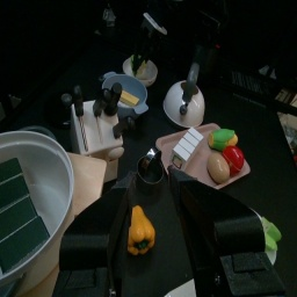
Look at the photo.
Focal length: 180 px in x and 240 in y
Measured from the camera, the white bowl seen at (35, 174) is 26 centimeters away.
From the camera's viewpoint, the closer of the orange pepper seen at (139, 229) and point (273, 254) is the orange pepper seen at (139, 229).
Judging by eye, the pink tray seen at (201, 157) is 50 centimeters from the camera.
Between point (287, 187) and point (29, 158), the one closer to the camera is point (29, 158).
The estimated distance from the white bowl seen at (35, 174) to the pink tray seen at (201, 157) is 39 centimeters.
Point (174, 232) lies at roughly 37 centimeters from the camera.
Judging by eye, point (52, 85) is 57 centimeters from the camera.
